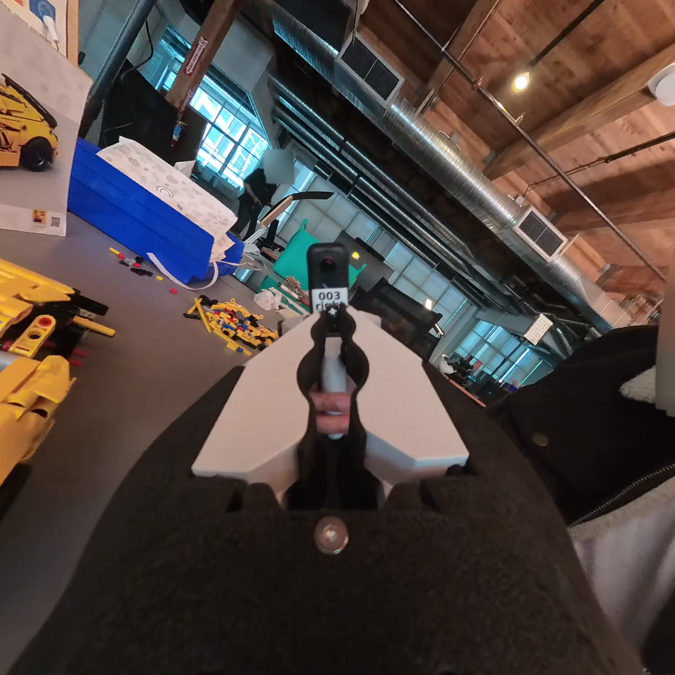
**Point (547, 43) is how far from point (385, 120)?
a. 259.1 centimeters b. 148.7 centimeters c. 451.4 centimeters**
b.

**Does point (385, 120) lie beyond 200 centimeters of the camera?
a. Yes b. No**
a.

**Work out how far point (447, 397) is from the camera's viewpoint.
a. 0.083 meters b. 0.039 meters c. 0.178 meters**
a.

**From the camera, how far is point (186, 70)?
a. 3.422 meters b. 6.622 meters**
a.

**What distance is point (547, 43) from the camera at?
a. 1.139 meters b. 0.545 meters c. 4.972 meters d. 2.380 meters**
d.

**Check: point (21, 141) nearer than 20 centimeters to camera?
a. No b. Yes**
a.

